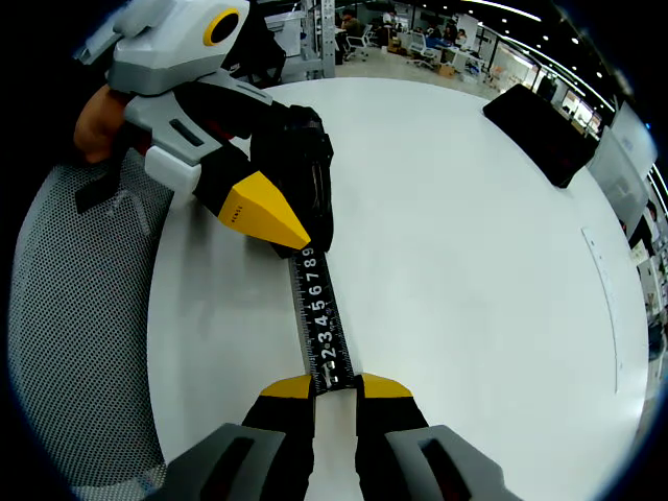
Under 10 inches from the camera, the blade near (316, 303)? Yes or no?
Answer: Yes.
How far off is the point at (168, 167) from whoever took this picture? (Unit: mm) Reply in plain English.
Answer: Relative to the camera, the point at (168, 167) sits at a depth of 84 millimetres.
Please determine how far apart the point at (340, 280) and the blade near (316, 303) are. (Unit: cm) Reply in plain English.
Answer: As the crow flies, the point at (340, 280) to the blade near (316, 303) is 3.2 centimetres.
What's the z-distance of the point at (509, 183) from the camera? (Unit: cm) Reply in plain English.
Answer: The point at (509, 183) has a depth from the camera of 19.9 centimetres.
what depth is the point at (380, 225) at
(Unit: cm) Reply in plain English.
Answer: The point at (380, 225) sits 16.7 centimetres from the camera.
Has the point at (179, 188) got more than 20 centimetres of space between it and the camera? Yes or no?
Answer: No.
